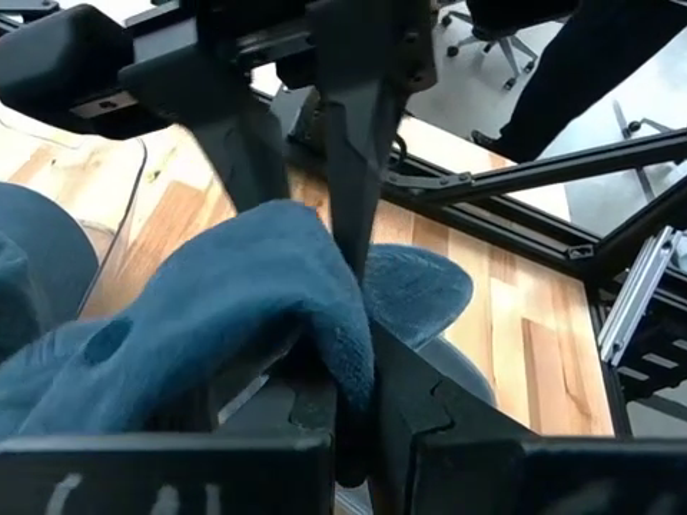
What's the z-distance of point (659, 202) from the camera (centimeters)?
approx. 51.9 centimeters
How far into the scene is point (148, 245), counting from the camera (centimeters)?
approx. 39.8 centimeters
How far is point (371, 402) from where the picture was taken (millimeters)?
approx. 80 millimeters
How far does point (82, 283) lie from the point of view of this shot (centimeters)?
approx. 31.3 centimeters
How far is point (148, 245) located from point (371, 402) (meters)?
approx. 0.366 meters
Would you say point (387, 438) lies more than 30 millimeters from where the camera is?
yes
